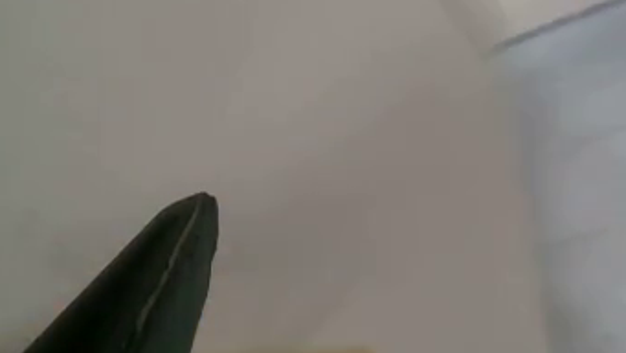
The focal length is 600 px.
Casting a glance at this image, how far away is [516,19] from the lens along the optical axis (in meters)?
0.619

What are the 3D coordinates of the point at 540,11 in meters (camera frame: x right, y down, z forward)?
(0.234, -0.169, 0.604)

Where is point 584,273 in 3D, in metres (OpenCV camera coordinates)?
(0.322, 0.113, 0.668)

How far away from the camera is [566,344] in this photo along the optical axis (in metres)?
0.660

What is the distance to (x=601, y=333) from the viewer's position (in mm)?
641

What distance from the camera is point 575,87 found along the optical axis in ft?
2.385

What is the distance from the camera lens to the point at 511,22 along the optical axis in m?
0.628

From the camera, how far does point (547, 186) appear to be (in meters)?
0.718

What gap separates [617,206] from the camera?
26.10 inches

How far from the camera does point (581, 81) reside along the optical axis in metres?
0.724

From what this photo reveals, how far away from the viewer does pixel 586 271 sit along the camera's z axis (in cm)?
66.8
